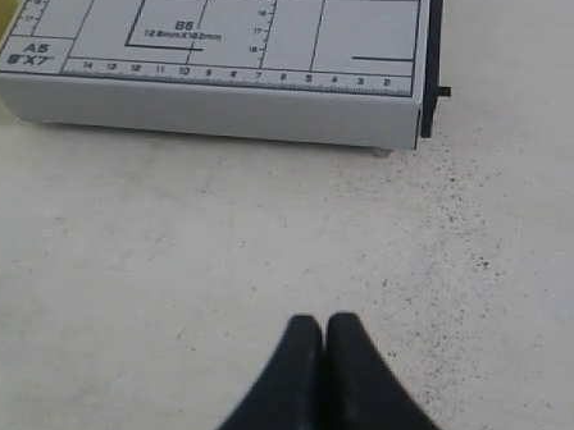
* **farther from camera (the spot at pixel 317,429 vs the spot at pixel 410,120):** spot at pixel 410,120
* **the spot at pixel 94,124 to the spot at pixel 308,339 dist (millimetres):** 220
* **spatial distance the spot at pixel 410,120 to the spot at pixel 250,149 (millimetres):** 74
